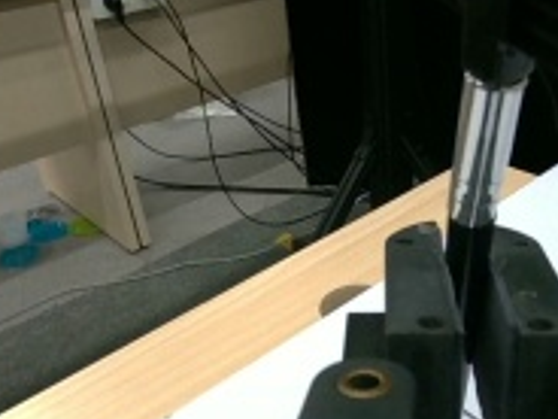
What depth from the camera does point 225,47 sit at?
5.561 ft

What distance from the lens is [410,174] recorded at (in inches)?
60.57

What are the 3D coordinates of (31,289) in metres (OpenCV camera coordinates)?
(-0.585, 0.198, 1.718)

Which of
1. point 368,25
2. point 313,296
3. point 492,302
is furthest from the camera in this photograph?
point 368,25

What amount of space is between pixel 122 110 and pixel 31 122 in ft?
0.656

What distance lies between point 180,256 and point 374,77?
0.685m

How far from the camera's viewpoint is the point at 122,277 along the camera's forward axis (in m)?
1.712

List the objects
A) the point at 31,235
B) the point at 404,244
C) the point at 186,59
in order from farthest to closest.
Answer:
the point at 31,235 > the point at 186,59 > the point at 404,244

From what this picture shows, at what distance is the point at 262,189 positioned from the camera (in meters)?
1.980

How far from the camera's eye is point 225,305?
47.7cm

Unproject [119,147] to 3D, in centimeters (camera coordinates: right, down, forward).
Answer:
(-36.6, -14.6, 166.2)

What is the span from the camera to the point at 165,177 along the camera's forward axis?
2126 millimetres

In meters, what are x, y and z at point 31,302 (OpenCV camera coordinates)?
(-0.568, 0.221, 1.666)

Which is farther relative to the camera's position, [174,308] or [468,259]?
[174,308]

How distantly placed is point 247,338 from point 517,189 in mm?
281

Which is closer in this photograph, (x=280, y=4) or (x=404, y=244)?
(x=404, y=244)

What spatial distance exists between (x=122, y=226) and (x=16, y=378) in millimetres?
488

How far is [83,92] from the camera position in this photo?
1542 millimetres

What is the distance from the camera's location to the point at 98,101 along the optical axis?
1.562m

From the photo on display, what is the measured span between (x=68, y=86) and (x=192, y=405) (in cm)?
127.8

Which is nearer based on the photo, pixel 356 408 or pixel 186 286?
pixel 356 408

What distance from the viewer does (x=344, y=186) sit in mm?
1560

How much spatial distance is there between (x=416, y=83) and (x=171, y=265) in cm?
75.9
